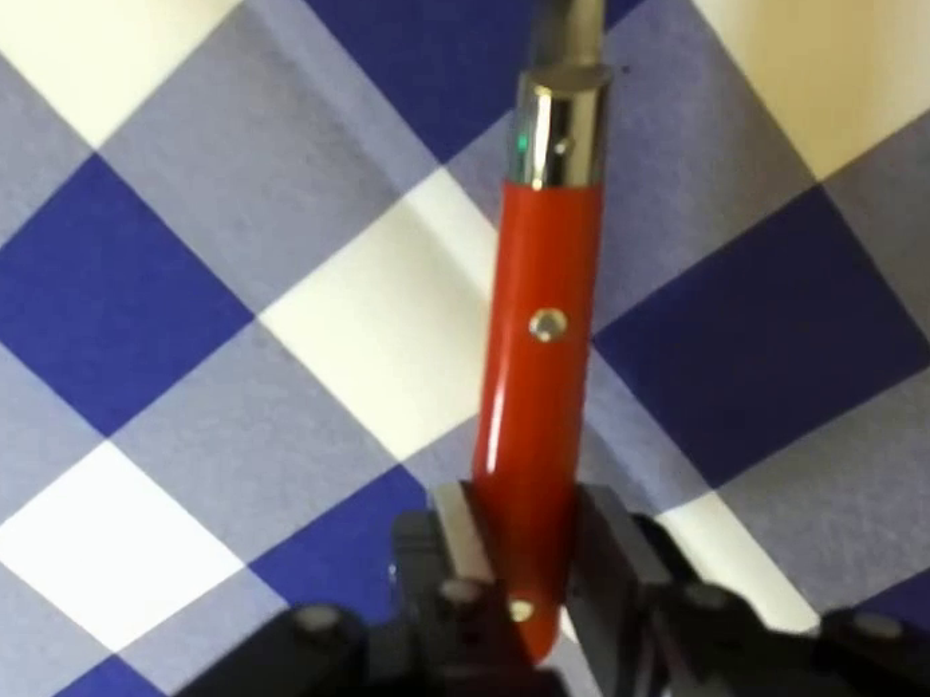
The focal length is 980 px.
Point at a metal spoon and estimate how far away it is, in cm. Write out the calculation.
Location: (547, 279)
Endpoints: (490, 301), (593, 311)
Size in the image = sqrt((593 - 490)^2 + (311 - 301)^2) = 103 px
Actual size ≈ 1.5 cm
Distance = focal length * actual size / size in the image = 980 * 1.5 / 103 = 14.3 cm
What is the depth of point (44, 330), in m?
0.193
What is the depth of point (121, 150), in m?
0.172
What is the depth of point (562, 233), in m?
0.141
